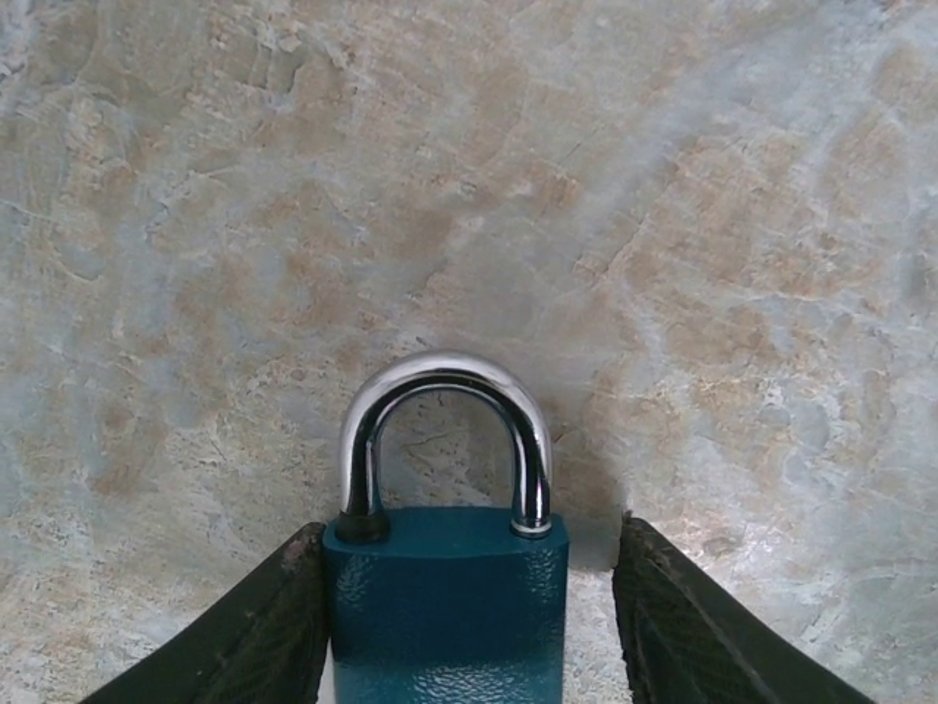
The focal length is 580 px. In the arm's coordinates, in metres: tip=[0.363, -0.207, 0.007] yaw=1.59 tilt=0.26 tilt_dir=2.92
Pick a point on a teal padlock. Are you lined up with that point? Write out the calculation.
Teal padlock: pixel (447, 607)
Going straight down, the gripper lands at: (475, 552)
Offset right in the picture ≈ -0.005 m
Offset up in the picture ≈ 0.001 m
Picture right, in the arm's axes = (cos(yaw), sin(yaw)) = (cos(1.59), sin(1.59)) = (-0.019, 1.000)
Picture up, in the arm's axes = (-sin(yaw), cos(yaw)) = (-1.000, -0.019)
Move = offset right × picture right + offset up × picture up = -0.005 × (-0.019, 1.000) + 0.001 × (-1.000, -0.019) = (-0.001, -0.005) m
New position = tip + move = (0.363, -0.207) + (-0.001, -0.005) = (0.362, -0.212) m
Length of the move = √((-0.001)² + (-0.005)²) = 0.005 m
Lined up (within 0.02 m)? 0.005 < 0.02, so yes
